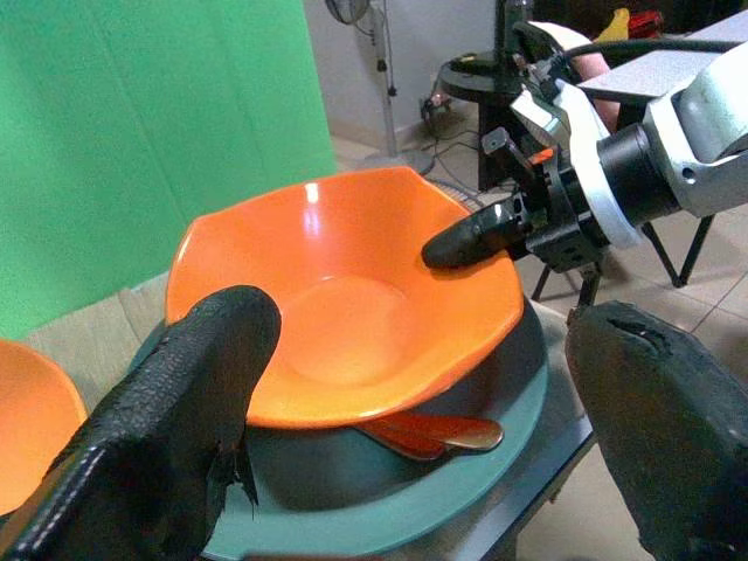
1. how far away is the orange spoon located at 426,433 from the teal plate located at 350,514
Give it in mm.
50 millimeters
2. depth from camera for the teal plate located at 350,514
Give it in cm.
21.4 centimeters
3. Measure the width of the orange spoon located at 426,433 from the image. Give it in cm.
2.0 centimeters
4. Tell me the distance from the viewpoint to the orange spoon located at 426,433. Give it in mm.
229 millimeters
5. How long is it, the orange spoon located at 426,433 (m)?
0.066 meters
